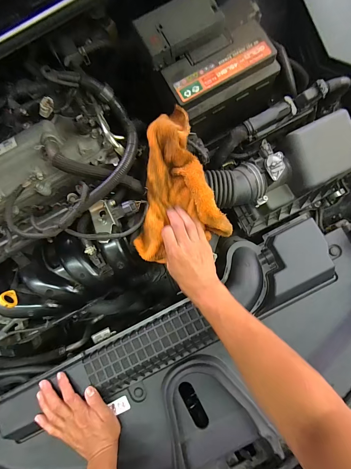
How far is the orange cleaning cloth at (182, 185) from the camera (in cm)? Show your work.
Endpoints: (175, 105), (227, 236)
True size: about 26.7 cm
Size in pixels = sqrt((227 - 175)^2 + (236 - 105)^2) = 141 px
Focal length: about 250 px
Depth = focal length * true size / size in pixels = 250 * 26.7 / 141 = 47.3 cm
